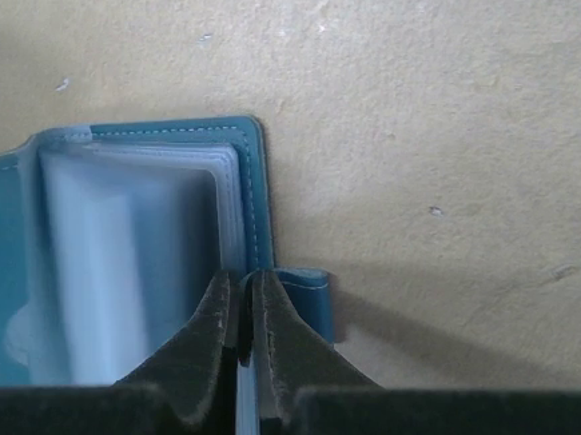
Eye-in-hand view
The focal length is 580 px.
Q: does the camera sit more than 2 in from point column 205, row 127
Yes or no?
A: Yes
Q: Which lies at the greater depth: point column 524, row 140 or point column 98, row 319? Tell me briefly.
A: Point column 98, row 319 is deeper.
Q: What's the camera depth reading for point column 130, row 166? Report lengths in inches. Tell me briefly.
A: Roughly 5.9 in.
Q: Length of the straight line joining point column 98, row 319 and point column 532, row 35? Report lengths in inches. Tell me briefly.
A: Close to 4.6 in.
Q: Distance, point column 130, row 166 to point column 50, row 330? Report lengths in inches. Tell me briefly.
A: It comes to 2.1 in.
